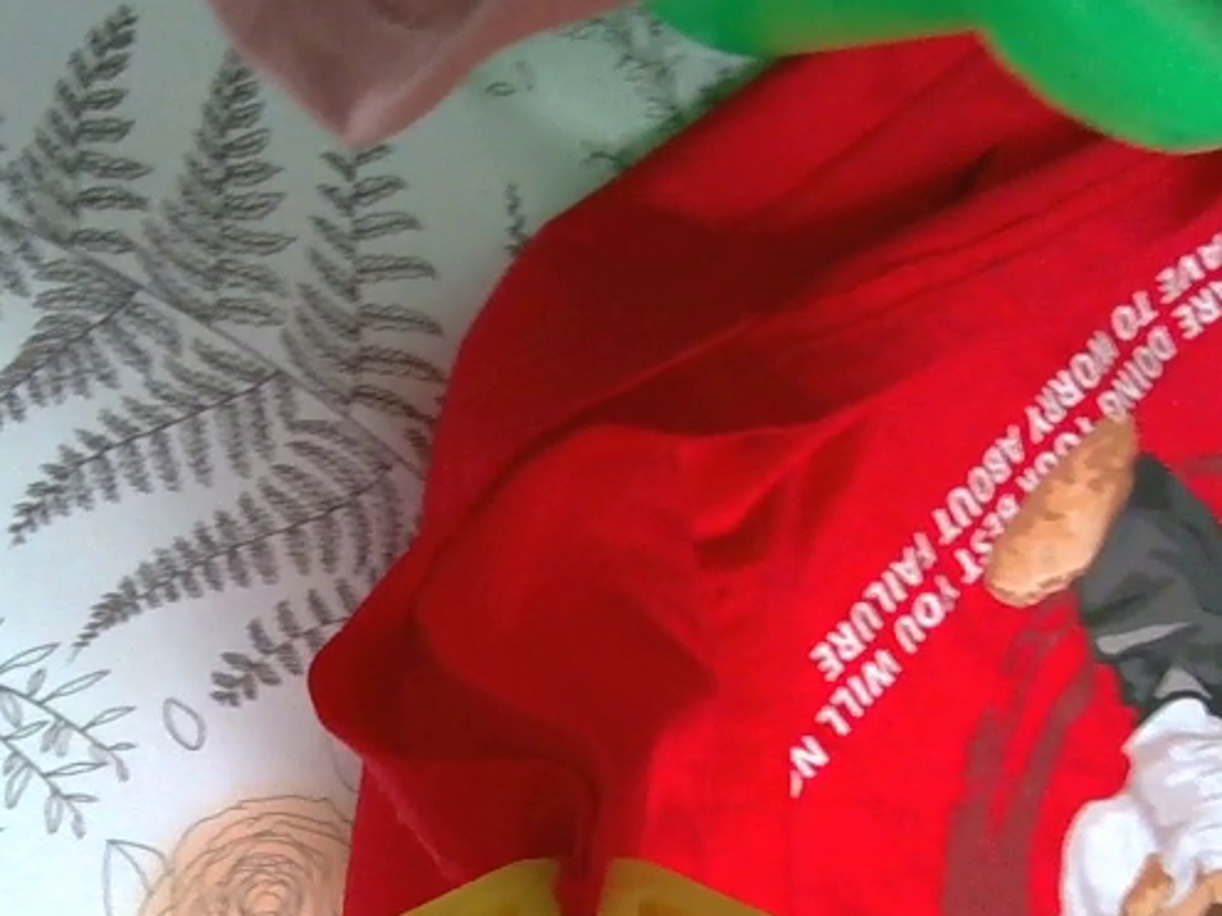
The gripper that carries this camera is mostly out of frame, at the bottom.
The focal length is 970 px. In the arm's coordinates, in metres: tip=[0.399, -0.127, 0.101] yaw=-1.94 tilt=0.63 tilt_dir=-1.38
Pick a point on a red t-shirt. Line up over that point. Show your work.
Red t-shirt: pixel (685, 628)
Going straight down, the gripper lands at: (351, 728)
Gap right in the image ≈ 0.062 m
Gap up in the image ≈ 0.008 m
Image right, in the arm's axes = (cos(yaw), sin(yaw)) = (cos(-1.94), sin(-1.94)) = (-0.361, -0.933)
Image up, in the arm's axes = (-sin(yaw), cos(yaw)) = (0.933, -0.361)
Move = gap right * image right + gap up * image up = 0.062 * (-0.361, -0.933) + 0.008 * (0.933, -0.361) = (-0.015, -0.061) m
Target = tip + move = (0.399, -0.127) + (-0.015, -0.061) = (0.384, -0.188) m
Distance to move = sqrt((-0.015)^2 + (-0.061)^2) = 0.063 m
Lined up before moving (within 0.02 m)? 0.063 >= 0.02, so no
